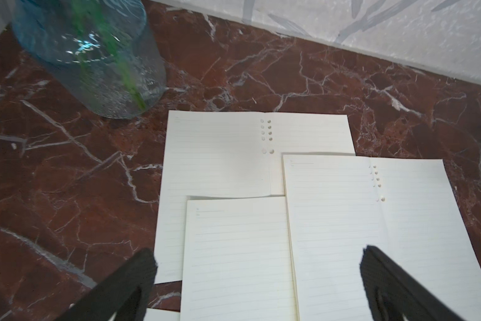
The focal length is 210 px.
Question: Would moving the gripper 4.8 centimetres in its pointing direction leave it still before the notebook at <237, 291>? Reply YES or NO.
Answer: YES.

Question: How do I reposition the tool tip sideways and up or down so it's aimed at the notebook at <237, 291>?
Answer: Left: 2.4 centimetres; down: 17.7 centimetres.

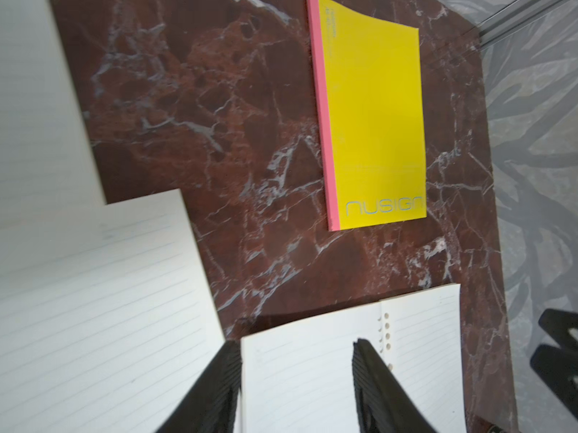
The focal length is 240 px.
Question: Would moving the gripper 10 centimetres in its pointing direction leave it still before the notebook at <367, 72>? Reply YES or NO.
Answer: YES.

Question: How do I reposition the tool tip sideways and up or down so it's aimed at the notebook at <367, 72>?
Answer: Right: 7.6 centimetres; up: 9.8 centimetres.

